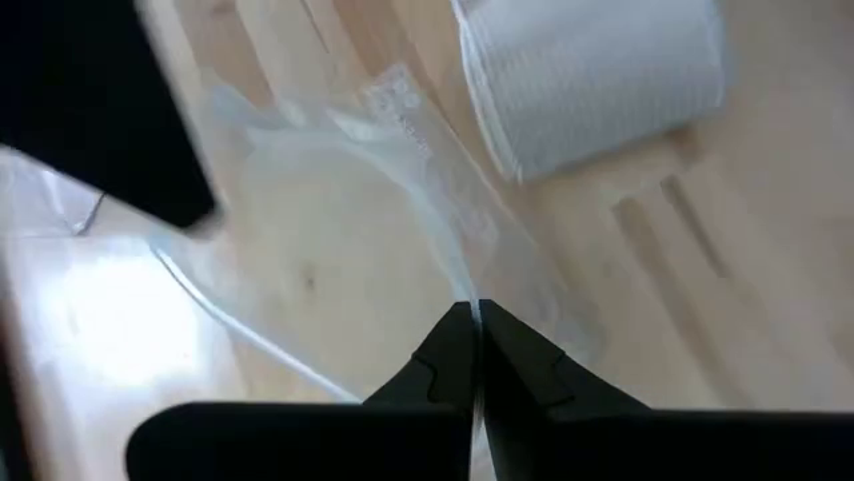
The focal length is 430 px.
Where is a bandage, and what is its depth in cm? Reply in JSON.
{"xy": [587, 74], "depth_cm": 15.4}
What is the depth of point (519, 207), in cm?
20.1
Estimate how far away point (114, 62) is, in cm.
8.6
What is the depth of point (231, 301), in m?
0.259
